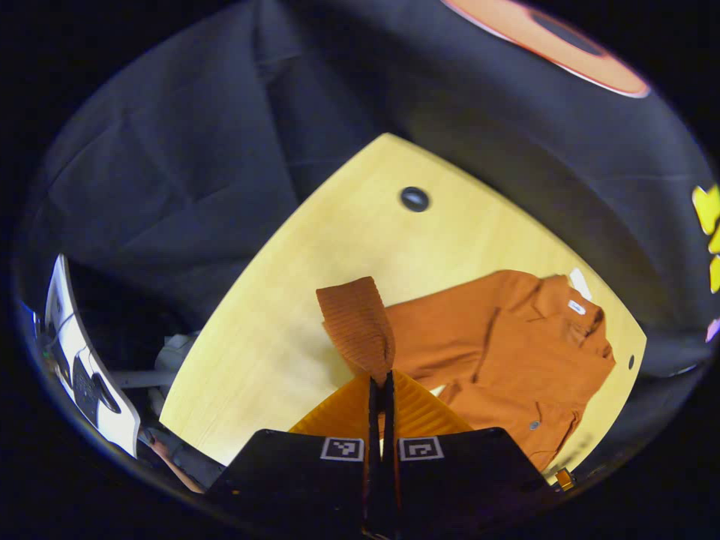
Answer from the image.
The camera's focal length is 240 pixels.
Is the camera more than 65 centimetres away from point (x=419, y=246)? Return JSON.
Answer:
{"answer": false}
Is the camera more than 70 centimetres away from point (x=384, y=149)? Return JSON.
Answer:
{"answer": false}
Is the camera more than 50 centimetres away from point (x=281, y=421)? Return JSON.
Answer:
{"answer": false}
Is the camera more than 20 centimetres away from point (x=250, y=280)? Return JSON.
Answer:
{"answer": true}
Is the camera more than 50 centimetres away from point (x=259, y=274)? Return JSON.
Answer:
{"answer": false}
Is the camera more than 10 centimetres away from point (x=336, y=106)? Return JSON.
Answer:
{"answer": true}
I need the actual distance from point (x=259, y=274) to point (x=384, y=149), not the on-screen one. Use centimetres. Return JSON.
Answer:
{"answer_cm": 34.0}
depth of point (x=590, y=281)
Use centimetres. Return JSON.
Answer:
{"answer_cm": 32.9}
